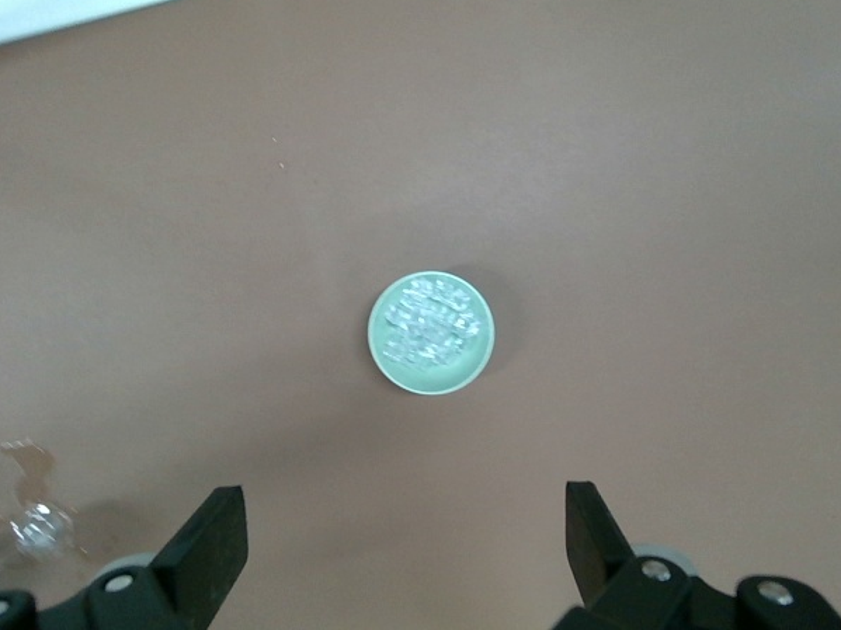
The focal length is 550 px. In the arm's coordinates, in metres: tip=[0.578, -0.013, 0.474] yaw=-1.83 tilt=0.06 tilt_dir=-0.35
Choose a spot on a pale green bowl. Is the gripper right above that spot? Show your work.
Pale green bowl: pixel (437, 380)
Spot straight below the gripper: (427, 324)
Offset right in the picture ≈ 0.011 m
Offset up in the picture ≈ -0.063 m
Picture right, in the arm's axes = (cos(yaw), sin(yaw)) = (cos(-1.83), sin(-1.83)) = (-0.256, -0.967)
Picture up, in the arm's axes = (-sin(yaw), cos(yaw)) = (0.967, -0.256)
Move = offset right · picture right + offset up · picture up = 0.011 · (-0.256, -0.967) + (-0.063) · (0.967, -0.256) = (-0.064, 0.005) m
New position = tip + move = (0.578, -0.013) + (-0.064, 0.005) = (0.514, -0.008) m
Distance to move = √((-0.064)² + 0.005²) = 0.064 m
Lined up (within 0.02 m)? 0.064 ≥ 0.02, so no
